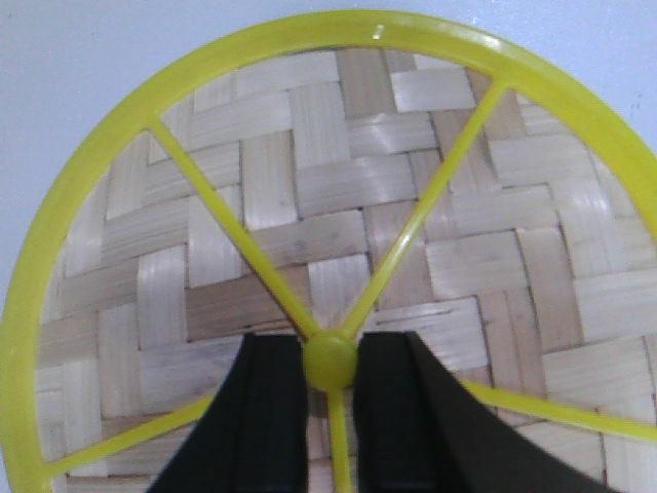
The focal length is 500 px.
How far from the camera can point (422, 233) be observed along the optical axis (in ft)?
0.45

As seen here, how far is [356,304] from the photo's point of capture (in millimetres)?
131

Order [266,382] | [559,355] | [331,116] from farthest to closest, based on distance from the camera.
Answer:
[331,116] > [559,355] > [266,382]

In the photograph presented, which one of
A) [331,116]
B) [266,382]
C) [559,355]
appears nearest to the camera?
[266,382]

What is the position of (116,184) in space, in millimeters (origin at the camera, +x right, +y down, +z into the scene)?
(-64, -15, 155)

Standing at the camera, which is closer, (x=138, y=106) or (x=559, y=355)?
(x=559, y=355)

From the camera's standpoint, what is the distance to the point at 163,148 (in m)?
0.15

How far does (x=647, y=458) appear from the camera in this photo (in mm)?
124

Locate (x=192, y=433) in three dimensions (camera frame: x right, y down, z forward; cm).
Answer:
(-2.0, 3.1, 7.8)

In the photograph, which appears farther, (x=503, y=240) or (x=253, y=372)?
(x=503, y=240)

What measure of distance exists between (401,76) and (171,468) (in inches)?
4.89

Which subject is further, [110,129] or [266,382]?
[110,129]

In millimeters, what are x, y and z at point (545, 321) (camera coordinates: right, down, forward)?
(57, 22, 131)

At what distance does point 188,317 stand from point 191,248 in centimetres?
1.9

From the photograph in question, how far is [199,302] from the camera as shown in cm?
13.6

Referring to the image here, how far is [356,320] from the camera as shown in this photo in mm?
130

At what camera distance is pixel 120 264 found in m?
0.14

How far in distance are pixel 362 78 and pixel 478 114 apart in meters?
0.04

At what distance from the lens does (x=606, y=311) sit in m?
0.13

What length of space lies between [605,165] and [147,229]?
13.2cm

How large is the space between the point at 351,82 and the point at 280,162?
3.4cm

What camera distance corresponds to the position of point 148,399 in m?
0.14

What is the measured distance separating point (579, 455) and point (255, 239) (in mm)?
98
